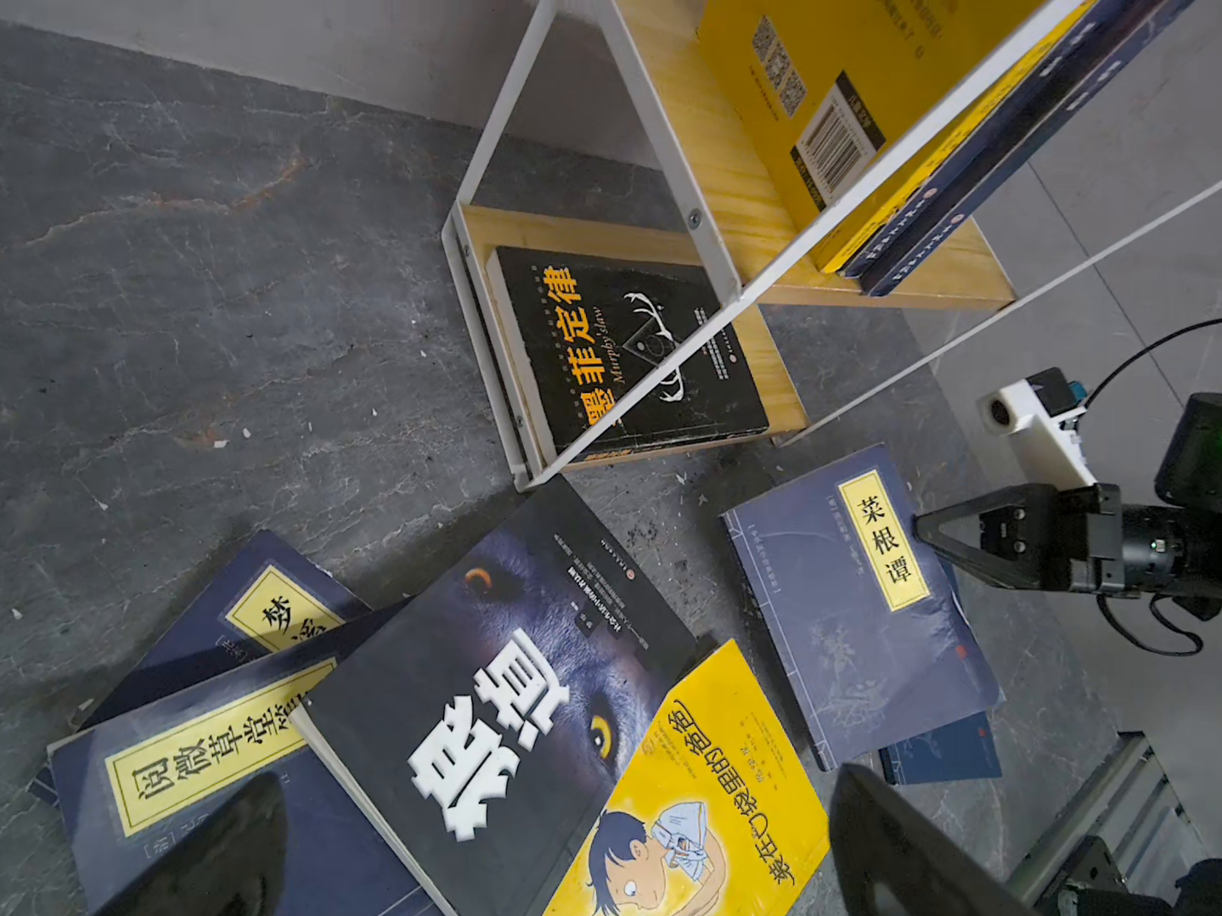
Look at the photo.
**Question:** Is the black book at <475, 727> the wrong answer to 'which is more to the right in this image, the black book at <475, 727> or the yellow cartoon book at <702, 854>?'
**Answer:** yes

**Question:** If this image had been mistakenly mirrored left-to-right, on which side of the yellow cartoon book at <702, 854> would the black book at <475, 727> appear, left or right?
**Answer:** right

